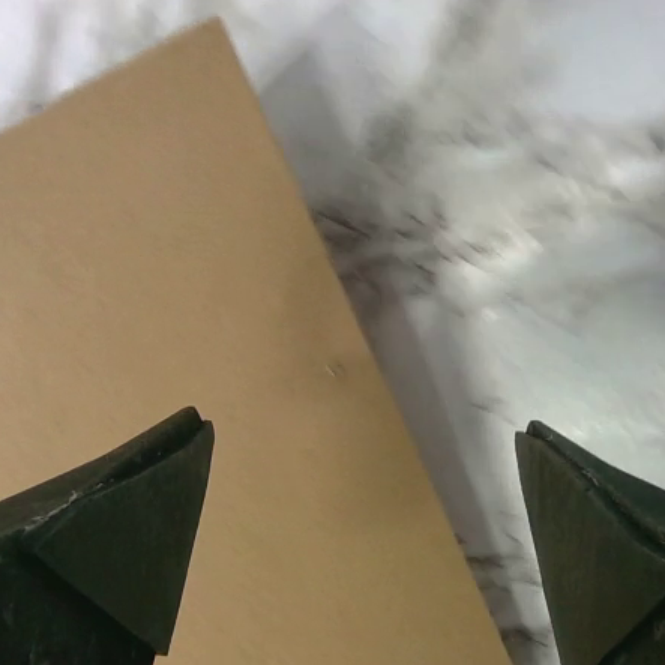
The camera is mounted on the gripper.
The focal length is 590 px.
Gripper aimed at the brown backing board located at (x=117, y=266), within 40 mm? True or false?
False
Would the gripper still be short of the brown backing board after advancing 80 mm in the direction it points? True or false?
False
